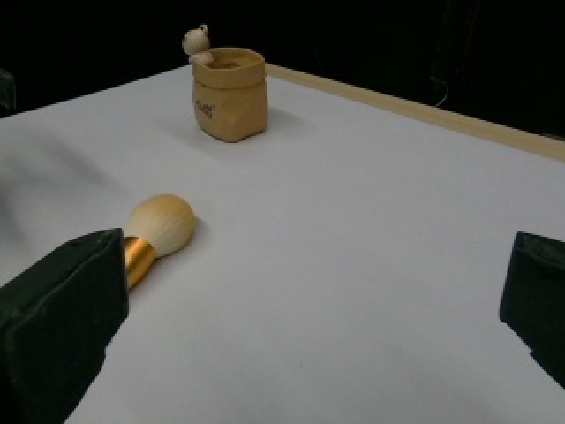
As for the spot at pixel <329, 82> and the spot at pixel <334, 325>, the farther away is the spot at pixel <329, 82>.
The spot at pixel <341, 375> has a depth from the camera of 19.5 cm.
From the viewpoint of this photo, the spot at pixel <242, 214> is 30.5 cm away.
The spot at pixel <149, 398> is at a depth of 18.9 cm.
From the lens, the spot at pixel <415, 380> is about 19.1 cm away.
